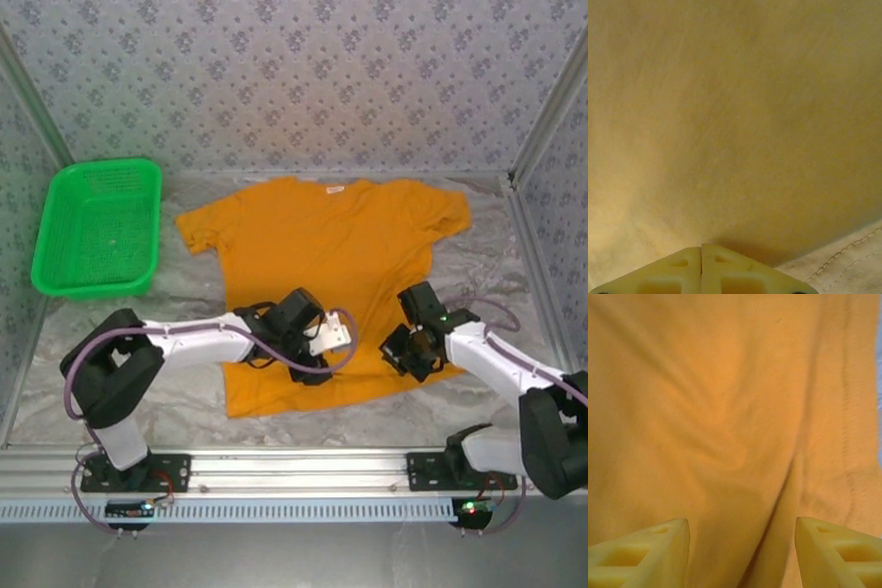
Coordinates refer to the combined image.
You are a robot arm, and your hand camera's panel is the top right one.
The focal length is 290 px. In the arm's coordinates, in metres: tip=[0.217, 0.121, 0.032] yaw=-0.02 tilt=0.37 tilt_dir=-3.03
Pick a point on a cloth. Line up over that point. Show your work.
Cloth: at (681, 83)
Spot straight below the gripper: (714, 233)
Error right in the picture ≈ -0.012 m
Error up in the picture ≈ 0.052 m
Picture right, in the arm's axes = (cos(yaw), sin(yaw)) = (cos(-0.02), sin(-0.02)) = (1.000, -0.020)
Picture up, in the arm's axes = (-sin(yaw), cos(yaw)) = (0.020, 1.000)
Move = error right * picture right + error up * picture up = -0.012 * (1.000, -0.020) + 0.052 * (0.020, 1.000) = (-0.011, 0.052) m
New position = tip + move = (0.217, 0.121) + (-0.011, 0.052) = (0.206, 0.173) m
Length of the move = sqrt((-0.011)^2 + 0.052^2) = 0.053 m
Lined up to begin with (within 0.02 m)? 0.053 >= 0.02, so no
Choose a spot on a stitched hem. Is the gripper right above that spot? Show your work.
Stitched hem: at (862, 252)
Spot straight below the gripper: (714, 233)
Error right in the picture ≈ 0.048 m
Error up in the picture ≈ 0.000 m
Picture right, in the arm's axes = (cos(yaw), sin(yaw)) = (cos(-0.02), sin(-0.02)) = (1.000, -0.020)
Picture up, in the arm's axes = (-sin(yaw), cos(yaw)) = (0.020, 1.000)
Move = error right * picture right + error up * picture up = 0.048 * (1.000, -0.020) + 0.000 * (0.020, 1.000) = (0.048, -0.001) m
New position = tip + move = (0.217, 0.121) + (0.048, -0.001) = (0.265, 0.120) m
Length of the move = sqrt(0.048^2 + (-0.001)^2) = 0.048 m
Lined up (within 0.02 m)? 0.048 >= 0.02, so no
